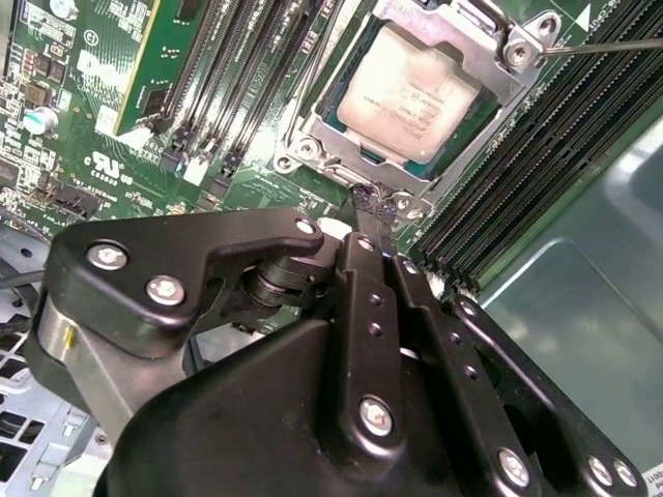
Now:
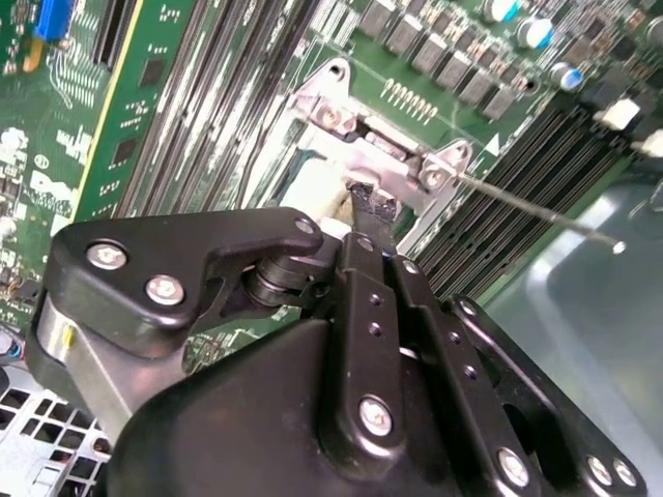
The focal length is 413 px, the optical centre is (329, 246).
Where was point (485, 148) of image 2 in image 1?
[575, 21]
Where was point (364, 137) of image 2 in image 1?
[448, 4]
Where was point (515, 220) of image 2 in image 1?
[602, 107]
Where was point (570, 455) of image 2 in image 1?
on the gripper
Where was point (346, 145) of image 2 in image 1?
[428, 13]
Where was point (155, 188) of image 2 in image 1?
[214, 69]
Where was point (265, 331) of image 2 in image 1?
hidden
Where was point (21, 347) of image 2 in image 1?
hidden
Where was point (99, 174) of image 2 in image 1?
[165, 25]
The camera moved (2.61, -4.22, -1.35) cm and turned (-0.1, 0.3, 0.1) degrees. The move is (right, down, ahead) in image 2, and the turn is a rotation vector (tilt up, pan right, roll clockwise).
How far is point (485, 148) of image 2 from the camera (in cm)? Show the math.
Match in image 1: (575, 21)
Lens distortion: small
Without the rotation = (575, 21) rotated by (0.1, -0.3, -0.1) degrees = (572, 20)
Shift in y = 20 - 148 = -128 px
Pixels from centre = 20 - 246 = -226 px
Depth = (focal length * move down - pixels from centre * move ahead) / shift = (413 * (-4.22) - (-226) * (-1.35)) / (-128) = (-1742.86 - 305.1) / (-128) = -2047.96 / (-128) = 16.0 cm
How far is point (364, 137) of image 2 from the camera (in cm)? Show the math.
Match in image 1: (448, 4)
Lens distortion: small
Without the rotation = (448, 4) rotated by (0.1, -0.3, -0.1) degrees = (445, 3)
Shift in y = 3 - 137 = -134 px
Pixels from centre = 3 - 246 = -243 px
Depth = (focal length * move down - pixels from centre * move ahead) / shift = (413 * (-4.22) - (-243) * (-1.35)) / (-134) = (-1742.86 - 328.05) / (-134) = -2070.91 / (-134) = 15.5 cm
